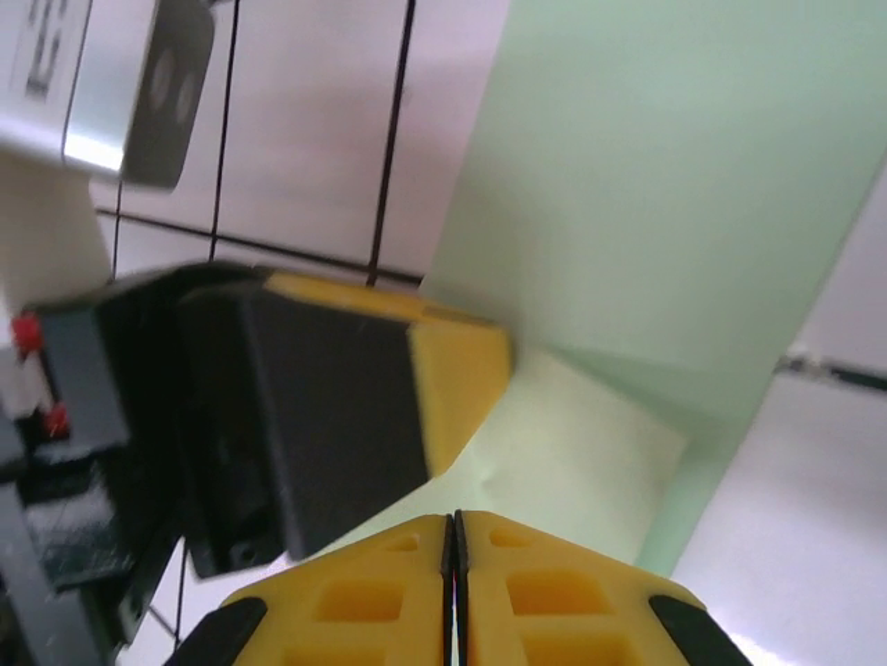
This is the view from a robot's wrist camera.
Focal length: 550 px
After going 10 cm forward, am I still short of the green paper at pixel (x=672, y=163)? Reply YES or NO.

NO

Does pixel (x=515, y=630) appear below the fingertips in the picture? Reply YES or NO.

YES

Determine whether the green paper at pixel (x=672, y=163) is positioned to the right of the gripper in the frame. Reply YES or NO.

YES

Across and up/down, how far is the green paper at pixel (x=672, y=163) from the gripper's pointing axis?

right: 5.0 cm, up: 5.3 cm

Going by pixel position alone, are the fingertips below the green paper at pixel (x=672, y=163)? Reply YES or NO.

YES

